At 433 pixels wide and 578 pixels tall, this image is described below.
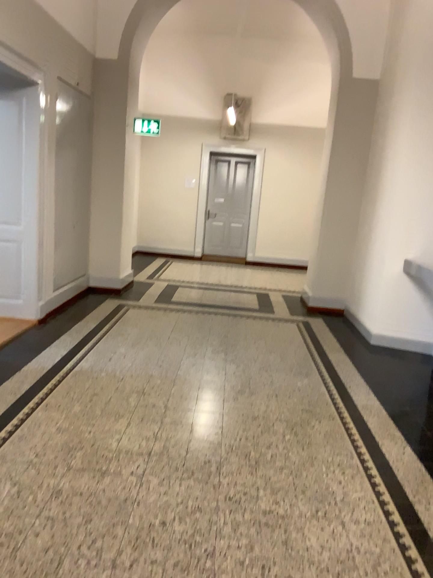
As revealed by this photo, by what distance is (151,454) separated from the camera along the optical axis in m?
2.74

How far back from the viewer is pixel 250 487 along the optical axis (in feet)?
8.27

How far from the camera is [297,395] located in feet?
12.3

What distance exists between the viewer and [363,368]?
4.48 metres

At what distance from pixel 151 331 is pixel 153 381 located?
126 centimetres

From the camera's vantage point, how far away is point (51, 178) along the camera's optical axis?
191 inches

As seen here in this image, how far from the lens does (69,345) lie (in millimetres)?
4371

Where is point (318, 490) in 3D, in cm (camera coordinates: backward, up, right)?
(-255, -107, 53)

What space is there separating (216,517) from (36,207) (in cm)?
352

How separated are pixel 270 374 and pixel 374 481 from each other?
60.4 inches

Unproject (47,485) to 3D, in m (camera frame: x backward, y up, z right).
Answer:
(-2.38, -0.98, -0.84)

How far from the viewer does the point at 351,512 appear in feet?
7.83

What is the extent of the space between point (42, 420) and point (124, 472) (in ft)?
2.53

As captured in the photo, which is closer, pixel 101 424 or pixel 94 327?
pixel 101 424

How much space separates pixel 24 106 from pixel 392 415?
13.9 feet

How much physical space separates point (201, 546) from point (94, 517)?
50 cm

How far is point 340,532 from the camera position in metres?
2.23

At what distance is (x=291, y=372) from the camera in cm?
421

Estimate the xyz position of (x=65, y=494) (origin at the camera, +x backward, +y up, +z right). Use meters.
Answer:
(-2.33, -1.00, -0.73)
